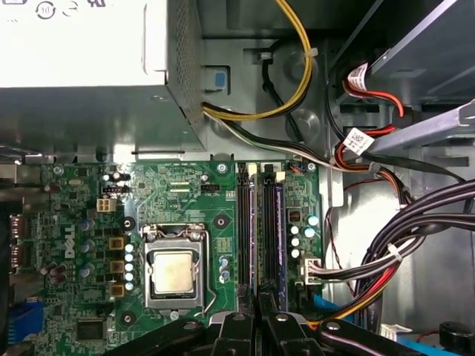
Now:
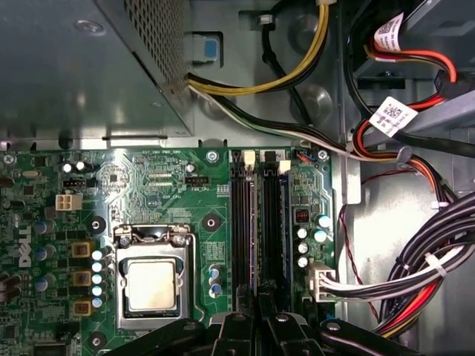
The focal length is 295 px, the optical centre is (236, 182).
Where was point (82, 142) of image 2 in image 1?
[115, 155]
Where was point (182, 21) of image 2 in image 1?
[199, 63]
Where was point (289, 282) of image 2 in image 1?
[284, 269]
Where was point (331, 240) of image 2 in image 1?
[318, 236]
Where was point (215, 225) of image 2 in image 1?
[224, 224]
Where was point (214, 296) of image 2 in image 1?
[223, 281]
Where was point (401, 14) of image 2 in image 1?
[366, 63]
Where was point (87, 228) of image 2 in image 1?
[120, 226]
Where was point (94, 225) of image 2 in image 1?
[126, 224]
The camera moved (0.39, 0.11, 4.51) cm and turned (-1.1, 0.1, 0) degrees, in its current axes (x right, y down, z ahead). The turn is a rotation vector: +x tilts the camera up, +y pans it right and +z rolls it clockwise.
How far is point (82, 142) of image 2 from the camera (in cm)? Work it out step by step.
Same point in image 1: (115, 155)
Lens distortion: small
Without the rotation = (115, 155) rotated by (1.1, -0.1, 0) degrees = (114, 149)
Parallax in x = 114 - 82 = 32 px
Pixels from centre = 114 - 236 = -122 px
Depth = (focal length * move right - pixels from centre * move ahead) / parallax = (295 * 0.39 - (-122) * 4.51) / 32 = (115.05 - (-550.22)) / 32 = 665.27 / 32 = 20.8 cm
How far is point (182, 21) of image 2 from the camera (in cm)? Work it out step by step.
Same point in image 1: (199, 63)
Lens distortion: small
Without the rotation = (199, 63) rotated by (1.1, -0.1, 0) degrees = (198, 56)
Parallax in y = 56 - 21 = 35 px
Pixels from centre = 56 - 182 = -126 px
Depth = (focal length * move down - pixels from centre * move ahead) / parallax = (295 * 0.11 - (-126) * 4.51) / 35 = (32.45 - (-568.26)) / 35 = 600.71 / 35 = 17.2 cm
